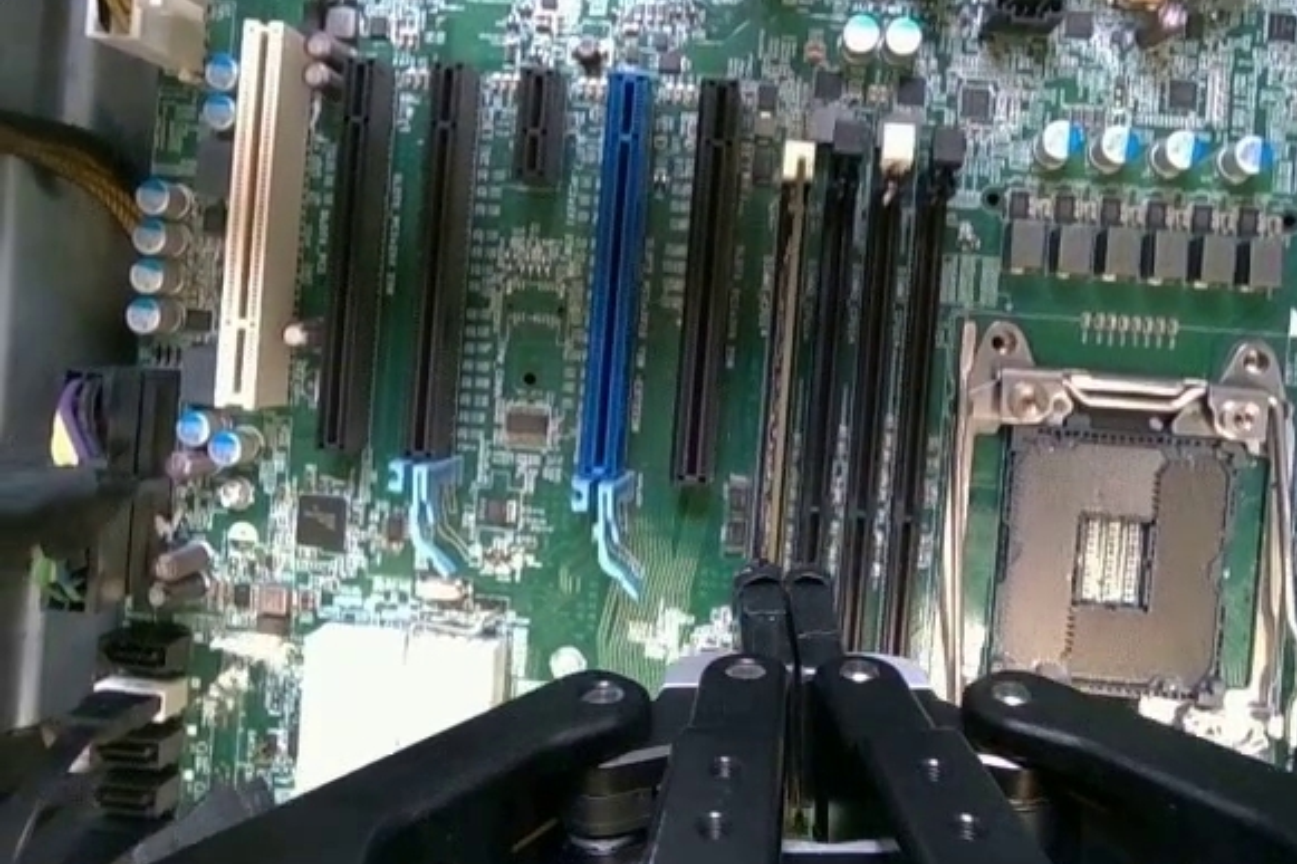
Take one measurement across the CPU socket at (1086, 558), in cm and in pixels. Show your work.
True size ≈ 4.8 cm
Edge pixels: (1003, 551), (1219, 571)
Size in pixels = sqrt((1219 - 1003)^2 + (571 - 551)^2) = 217 px
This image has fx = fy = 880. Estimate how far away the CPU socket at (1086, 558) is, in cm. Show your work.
Depth = focal length * true size / size in pixels = 880 * 4.8 / 217 = 19.5 cm
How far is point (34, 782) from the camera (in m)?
0.178
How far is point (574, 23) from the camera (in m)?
0.203
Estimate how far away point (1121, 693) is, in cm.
19.4
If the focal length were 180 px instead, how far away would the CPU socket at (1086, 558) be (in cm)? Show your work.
Depth = focal length * true size / size in pixels = 180 * 4.8 / 217 = 4.0 cm
